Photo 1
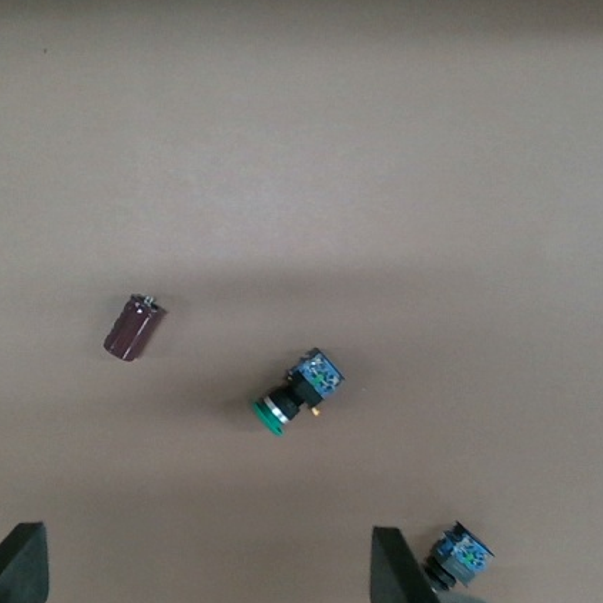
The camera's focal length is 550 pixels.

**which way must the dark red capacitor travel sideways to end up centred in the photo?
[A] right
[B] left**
A

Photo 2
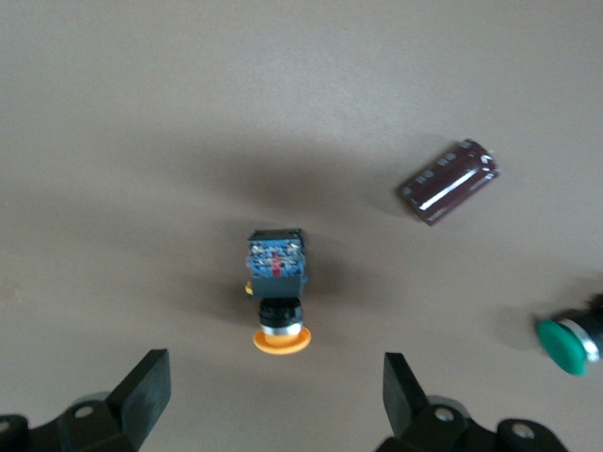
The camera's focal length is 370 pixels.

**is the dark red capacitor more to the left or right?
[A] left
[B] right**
B

